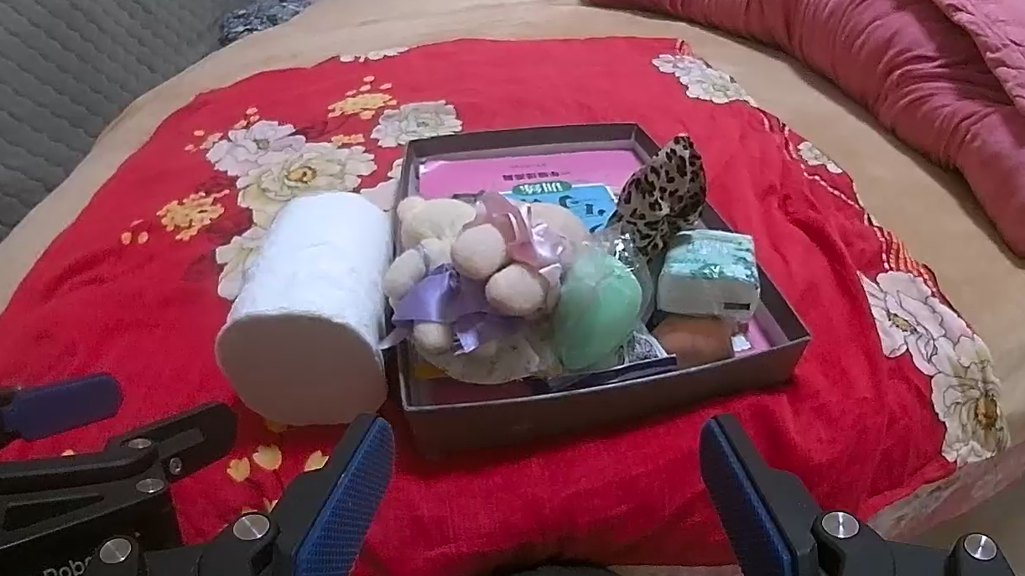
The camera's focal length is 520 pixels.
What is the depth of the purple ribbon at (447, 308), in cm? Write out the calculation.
True span ≈ 6.2 cm
Opposite edges: (397, 301), (521, 319)
Span in pixels = sqrt((521 - 397)^2 + (319 - 301)^2) = 125 px
Depth = focal length * true span / span in pixels = 520 * 6.2 / 125 = 25.8 cm
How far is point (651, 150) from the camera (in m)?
0.459
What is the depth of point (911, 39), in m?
0.522
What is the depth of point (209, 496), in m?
0.223
